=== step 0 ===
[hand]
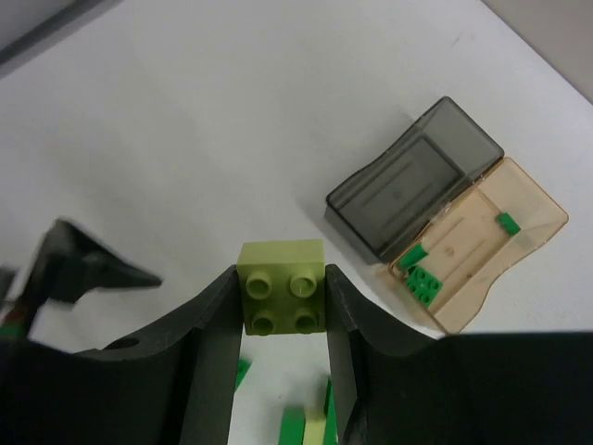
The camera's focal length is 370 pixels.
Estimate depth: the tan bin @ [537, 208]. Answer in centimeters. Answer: Looks like 34.5 cm.
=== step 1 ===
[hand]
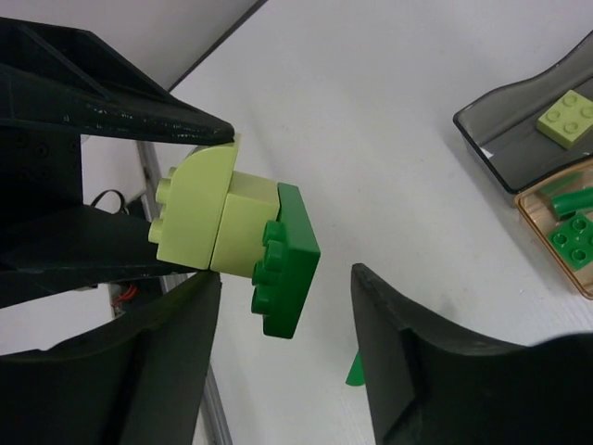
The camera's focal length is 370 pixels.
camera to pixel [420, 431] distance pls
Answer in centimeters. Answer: Estimated at 7.2 cm.
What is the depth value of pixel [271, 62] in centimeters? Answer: Roughly 48.8 cm.
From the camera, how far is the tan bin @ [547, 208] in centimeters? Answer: Estimated at 29.4 cm.
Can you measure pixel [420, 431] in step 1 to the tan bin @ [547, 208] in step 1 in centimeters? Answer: Close to 28.9 cm.
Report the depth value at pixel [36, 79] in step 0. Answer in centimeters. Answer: It's about 40.4 cm away.
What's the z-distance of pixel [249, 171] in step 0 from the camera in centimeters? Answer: It's roughly 39.1 cm from the lens.
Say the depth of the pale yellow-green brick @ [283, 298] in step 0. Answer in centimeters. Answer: 13.3 cm from the camera.
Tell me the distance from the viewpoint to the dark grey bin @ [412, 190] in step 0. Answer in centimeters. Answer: Looks like 39.2 cm.
